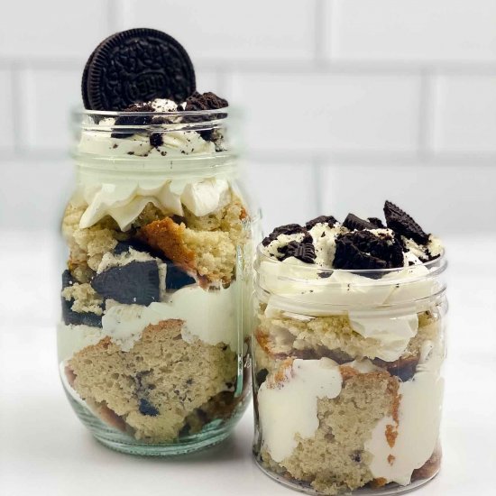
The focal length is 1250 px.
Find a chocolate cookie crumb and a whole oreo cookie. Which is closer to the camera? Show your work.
Chocolate cookie crumb: pixel (367, 252), depth ≈ 43.9 cm
Whole oreo cookie: pixel (137, 70), depth ≈ 50.7 cm
Compare the depths: 43.9 < 50.7
Closer: chocolate cookie crumb
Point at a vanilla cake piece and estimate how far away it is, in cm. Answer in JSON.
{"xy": [152, 380], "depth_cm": 46.6}
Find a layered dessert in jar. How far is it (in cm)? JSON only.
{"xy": [155, 256], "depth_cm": 45.7}
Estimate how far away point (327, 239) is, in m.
0.453
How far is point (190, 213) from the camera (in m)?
0.462
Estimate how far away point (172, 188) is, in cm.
45.9
